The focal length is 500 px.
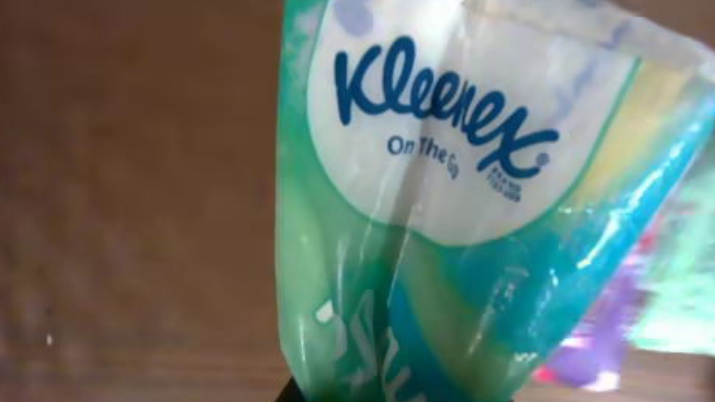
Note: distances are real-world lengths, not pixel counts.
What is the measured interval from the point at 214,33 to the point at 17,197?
136 millimetres

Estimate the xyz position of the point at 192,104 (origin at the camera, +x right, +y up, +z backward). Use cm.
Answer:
(-8.8, 5.2, -27.8)

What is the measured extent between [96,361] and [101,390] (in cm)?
1.7

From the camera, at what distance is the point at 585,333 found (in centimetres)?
22.6

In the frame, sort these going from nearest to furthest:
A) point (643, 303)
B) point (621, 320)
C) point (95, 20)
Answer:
point (621, 320)
point (643, 303)
point (95, 20)

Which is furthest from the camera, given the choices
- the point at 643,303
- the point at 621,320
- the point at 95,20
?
the point at 95,20

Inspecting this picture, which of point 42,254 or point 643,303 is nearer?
point 643,303

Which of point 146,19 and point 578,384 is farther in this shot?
point 146,19

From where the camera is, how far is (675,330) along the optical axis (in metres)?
0.255

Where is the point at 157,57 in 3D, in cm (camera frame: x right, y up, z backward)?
(-10.6, 7.7, -27.7)

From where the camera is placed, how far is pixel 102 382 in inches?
11.28

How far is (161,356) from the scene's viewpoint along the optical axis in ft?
0.939

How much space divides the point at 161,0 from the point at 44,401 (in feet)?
0.742

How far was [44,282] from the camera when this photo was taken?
0.283 meters

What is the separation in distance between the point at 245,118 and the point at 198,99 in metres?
0.026

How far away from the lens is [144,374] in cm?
28.7

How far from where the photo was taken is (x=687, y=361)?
0.291m

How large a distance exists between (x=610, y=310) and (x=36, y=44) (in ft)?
1.048

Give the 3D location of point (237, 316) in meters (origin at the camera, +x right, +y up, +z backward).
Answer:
(-0.066, -0.064, -0.285)

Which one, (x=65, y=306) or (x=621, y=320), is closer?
(x=621, y=320)

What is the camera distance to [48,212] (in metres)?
0.281

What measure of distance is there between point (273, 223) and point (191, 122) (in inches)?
2.75

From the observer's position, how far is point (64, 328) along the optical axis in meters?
0.285
